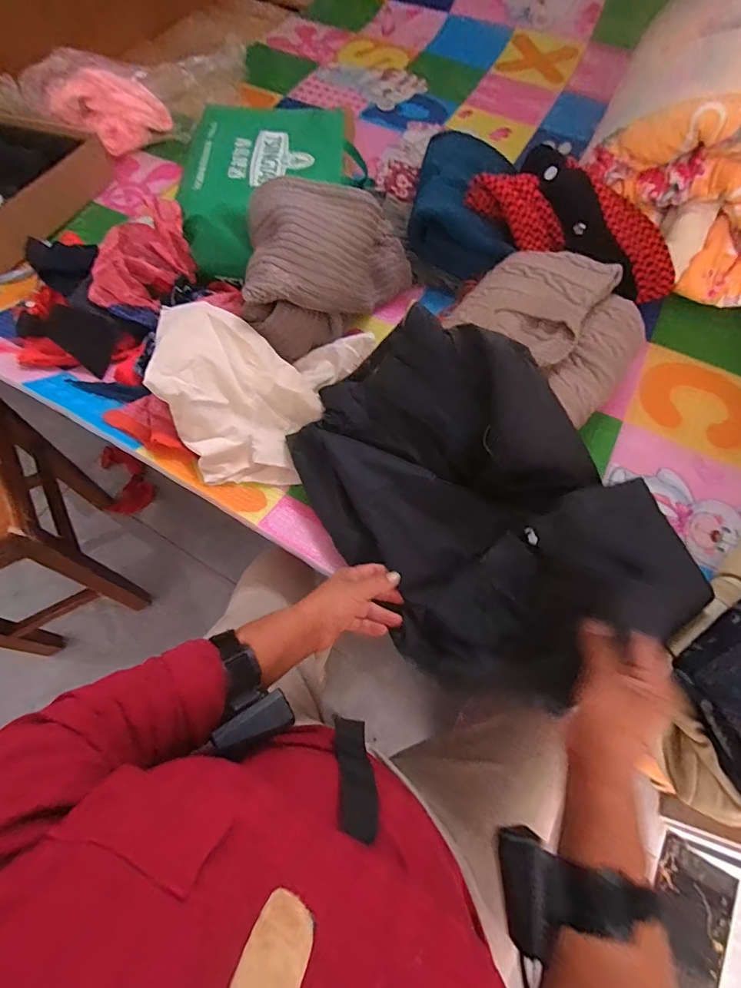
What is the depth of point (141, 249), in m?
0.697
